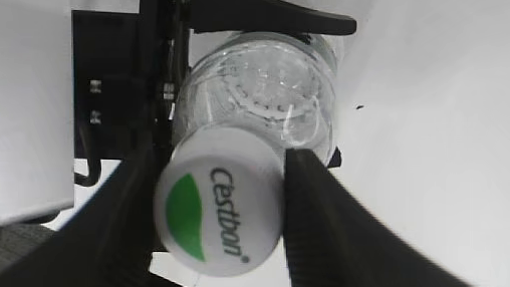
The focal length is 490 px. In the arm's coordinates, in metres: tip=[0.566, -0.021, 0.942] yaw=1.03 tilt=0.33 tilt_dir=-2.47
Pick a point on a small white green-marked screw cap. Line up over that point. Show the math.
Small white green-marked screw cap: pixel (217, 209)
Spot straight below the gripper: (221, 186)
Offset right in the picture ≈ 0.003 m
Offset up in the picture ≈ 0.004 m
Picture right, in the arm's axes = (cos(yaw), sin(yaw)) = (cos(1.03), sin(1.03)) = (0.515, 0.857)
Picture up, in the arm's axes = (-sin(yaw), cos(yaw)) = (-0.857, 0.515)
Move = offset right × picture right + offset up × picture up = 0.003 × (0.515, 0.857) + 0.004 × (-0.857, 0.515) = (-0.002, 0.005) m
Goal = tip + move = (0.566, -0.021) + (-0.002, 0.005) = (0.564, -0.016) m
Length of the move = √((-0.002)² + 0.005²) = 0.005 m
Lined up before moving (within 0.02 m)? 0.005 < 0.02, so yes
